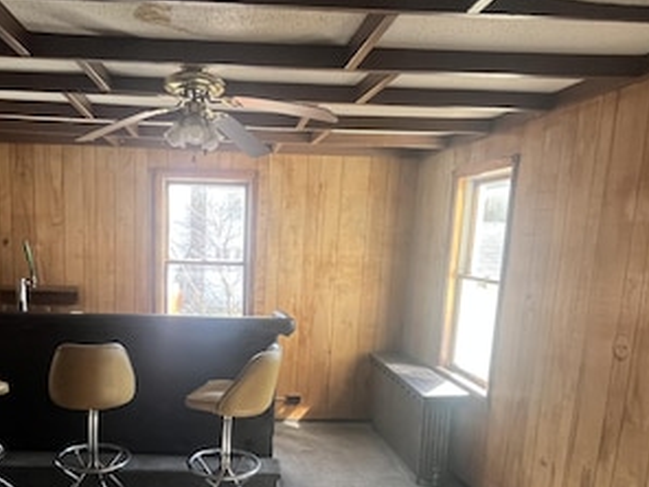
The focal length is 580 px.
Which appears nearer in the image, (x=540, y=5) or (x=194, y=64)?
(x=540, y=5)

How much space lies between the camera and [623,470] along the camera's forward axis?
7.95 ft

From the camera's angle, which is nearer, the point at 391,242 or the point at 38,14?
the point at 38,14

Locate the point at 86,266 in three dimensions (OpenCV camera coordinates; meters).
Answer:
(-2.06, 0.21, 4.82)

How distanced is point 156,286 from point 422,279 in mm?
2226

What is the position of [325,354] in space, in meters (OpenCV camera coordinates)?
(-0.01, 1.00, 5.09)

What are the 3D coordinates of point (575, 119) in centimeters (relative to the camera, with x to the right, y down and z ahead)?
(114, -53, 307)

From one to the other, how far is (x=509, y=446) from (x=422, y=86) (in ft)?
6.52

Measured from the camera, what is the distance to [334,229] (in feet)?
16.7

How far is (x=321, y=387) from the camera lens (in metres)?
5.09

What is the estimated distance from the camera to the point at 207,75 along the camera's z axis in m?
2.57

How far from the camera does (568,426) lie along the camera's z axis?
2.80m

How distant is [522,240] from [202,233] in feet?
8.78

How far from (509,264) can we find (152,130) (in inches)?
104

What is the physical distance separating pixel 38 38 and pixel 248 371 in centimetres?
167

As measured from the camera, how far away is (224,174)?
16.3 ft

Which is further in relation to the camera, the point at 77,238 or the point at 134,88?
the point at 77,238

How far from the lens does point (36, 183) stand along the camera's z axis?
15.6 feet

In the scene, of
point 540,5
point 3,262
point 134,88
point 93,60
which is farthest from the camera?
point 3,262

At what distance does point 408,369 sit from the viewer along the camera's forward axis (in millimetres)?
4561

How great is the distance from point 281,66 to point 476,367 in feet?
8.39

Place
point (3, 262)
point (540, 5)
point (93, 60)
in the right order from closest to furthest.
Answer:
point (540, 5) < point (93, 60) < point (3, 262)

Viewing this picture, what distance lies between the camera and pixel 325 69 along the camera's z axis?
2472mm
